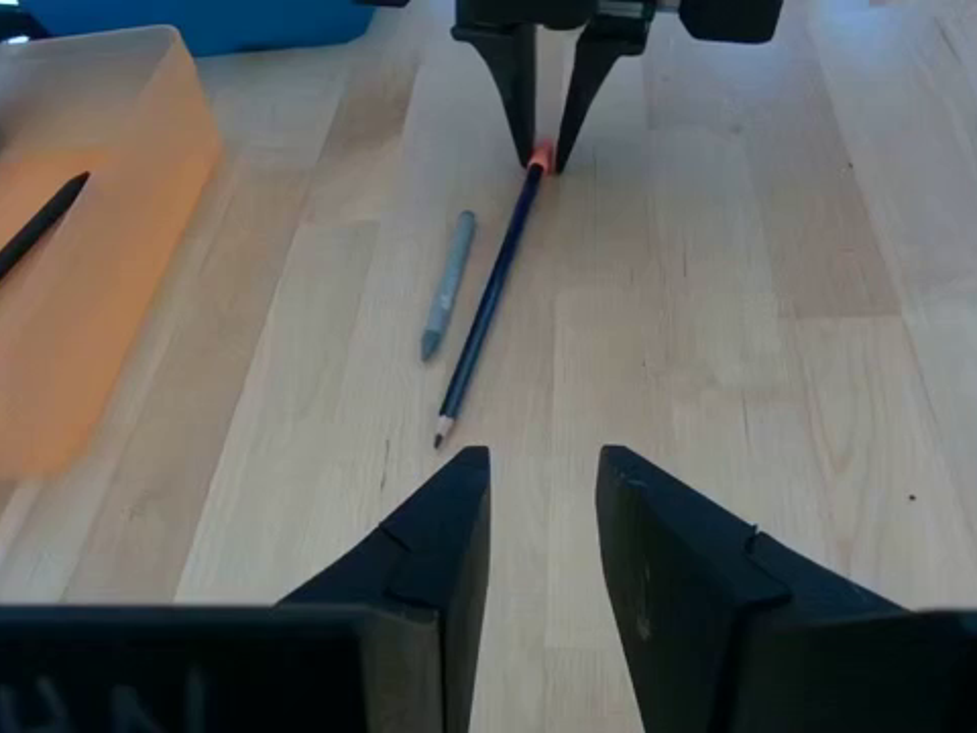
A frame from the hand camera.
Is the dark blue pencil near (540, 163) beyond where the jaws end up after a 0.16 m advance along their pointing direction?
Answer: yep
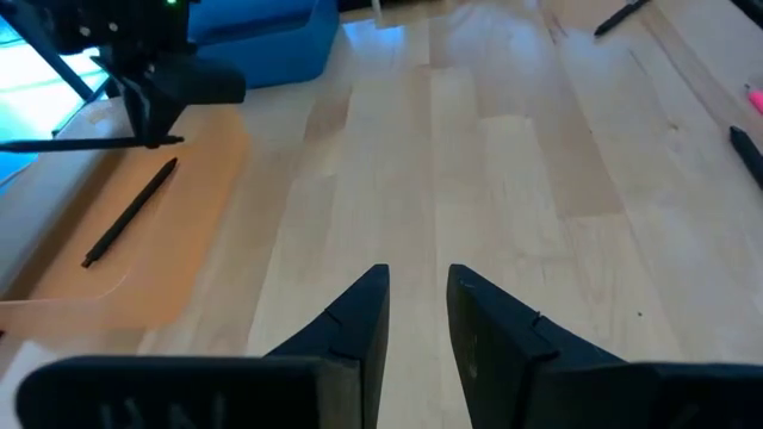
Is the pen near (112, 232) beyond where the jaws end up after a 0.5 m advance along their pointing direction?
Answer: nope
